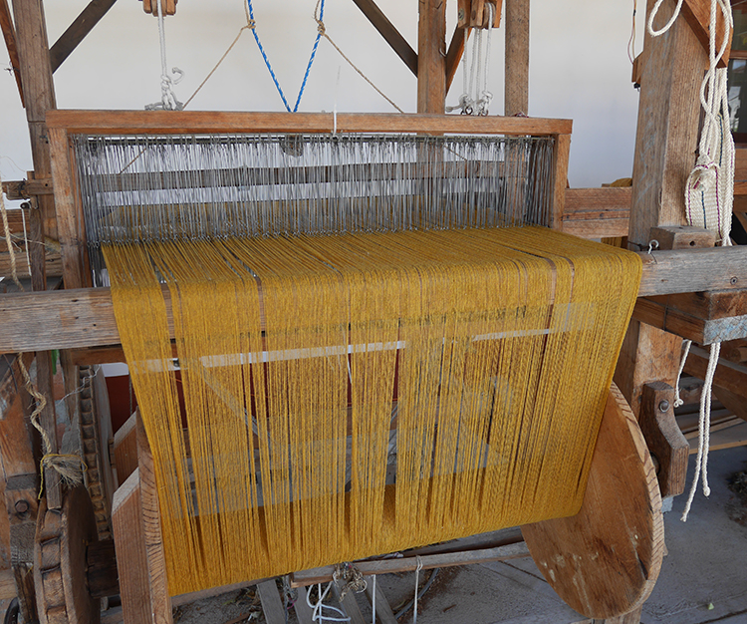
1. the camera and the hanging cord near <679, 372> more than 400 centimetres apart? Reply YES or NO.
NO
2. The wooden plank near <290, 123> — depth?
about 179.8 centimetres
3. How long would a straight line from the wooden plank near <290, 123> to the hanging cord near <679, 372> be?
about 94.5 centimetres
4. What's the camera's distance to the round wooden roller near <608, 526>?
about 176.8 centimetres
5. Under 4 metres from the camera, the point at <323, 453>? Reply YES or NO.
YES
